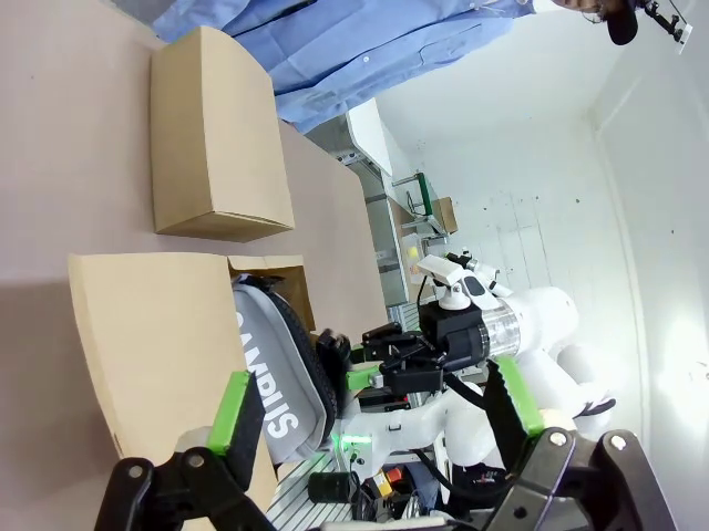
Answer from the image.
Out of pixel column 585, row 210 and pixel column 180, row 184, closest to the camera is pixel column 180, row 184.
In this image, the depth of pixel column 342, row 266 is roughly 37.6 inches.
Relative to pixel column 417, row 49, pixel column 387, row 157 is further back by 43.5 inches.
